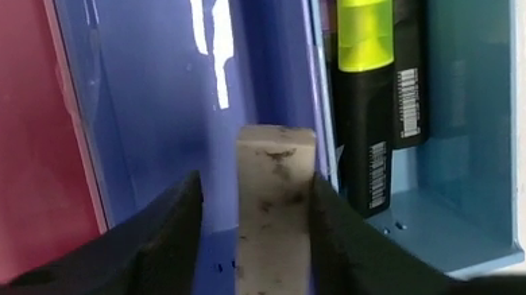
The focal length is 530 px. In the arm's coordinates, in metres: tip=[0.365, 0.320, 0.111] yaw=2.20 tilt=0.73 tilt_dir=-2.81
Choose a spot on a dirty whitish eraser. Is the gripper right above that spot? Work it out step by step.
Dirty whitish eraser: at (274, 155)
Where the gripper would land: (254, 182)
Error right in the image: about 0.003 m
Error up in the image: about 0.010 m
Image right, in the arm's axes = (cos(yaw), sin(yaw)) = (cos(2.20), sin(2.20)) = (-0.589, 0.808)
Image up, in the arm's axes = (-sin(yaw), cos(yaw)) = (-0.808, -0.589)
Move = error right * image right + error up * image up = 0.003 * (-0.589, 0.808) + 0.010 * (-0.808, -0.589) = (-0.010, -0.003) m
Target = tip + move = (0.365, 0.320) + (-0.010, -0.003) = (0.355, 0.317) m
Distance to move = sqrt((-0.010)^2 + (-0.003)^2) = 0.010 m
Lined up (within 0.02 m)? 0.010 < 0.02, so yes
